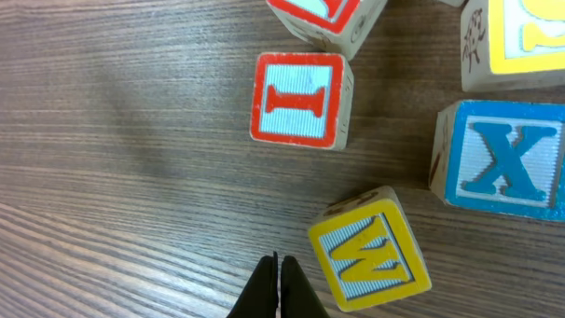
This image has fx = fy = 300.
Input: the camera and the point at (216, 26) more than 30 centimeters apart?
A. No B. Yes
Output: A. No
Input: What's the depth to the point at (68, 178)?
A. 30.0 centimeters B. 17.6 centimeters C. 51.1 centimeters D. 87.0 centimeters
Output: B. 17.6 centimeters
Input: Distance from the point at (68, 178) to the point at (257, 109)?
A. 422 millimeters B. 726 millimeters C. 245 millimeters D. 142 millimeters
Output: D. 142 millimeters
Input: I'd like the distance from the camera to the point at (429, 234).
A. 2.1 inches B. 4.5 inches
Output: B. 4.5 inches
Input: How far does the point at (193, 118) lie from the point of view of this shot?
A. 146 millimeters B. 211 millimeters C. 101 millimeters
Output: A. 146 millimeters
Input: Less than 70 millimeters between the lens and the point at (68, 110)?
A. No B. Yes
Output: A. No
